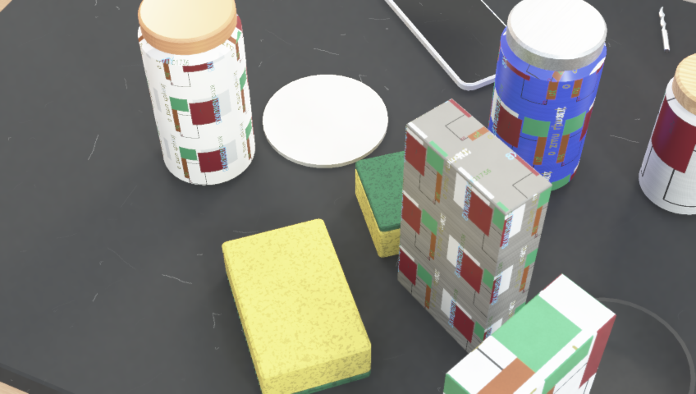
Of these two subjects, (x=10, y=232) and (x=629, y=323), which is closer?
(x=629, y=323)

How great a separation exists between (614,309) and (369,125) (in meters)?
0.252

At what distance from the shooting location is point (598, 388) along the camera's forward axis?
68.8 cm

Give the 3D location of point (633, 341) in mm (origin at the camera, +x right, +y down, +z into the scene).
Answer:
(195, 98, 706)

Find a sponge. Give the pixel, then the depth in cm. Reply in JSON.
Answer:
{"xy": [296, 310], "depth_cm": 68.8}

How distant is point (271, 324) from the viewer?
68.1cm

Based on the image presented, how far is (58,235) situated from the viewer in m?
0.777

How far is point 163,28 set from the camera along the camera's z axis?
69.9 centimetres

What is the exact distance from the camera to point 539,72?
705 mm

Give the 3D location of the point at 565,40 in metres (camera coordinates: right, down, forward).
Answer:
(0.147, -0.106, 0.701)

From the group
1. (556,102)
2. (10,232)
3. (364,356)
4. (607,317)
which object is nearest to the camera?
(607,317)

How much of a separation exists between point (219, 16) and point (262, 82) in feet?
0.584

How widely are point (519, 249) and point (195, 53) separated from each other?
0.256 metres

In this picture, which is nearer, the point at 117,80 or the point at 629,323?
the point at 629,323

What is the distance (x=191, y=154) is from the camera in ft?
2.542

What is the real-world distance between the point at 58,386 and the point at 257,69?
0.329 meters

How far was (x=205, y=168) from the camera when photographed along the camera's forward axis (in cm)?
78.6

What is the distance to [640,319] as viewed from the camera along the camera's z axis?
0.704 m
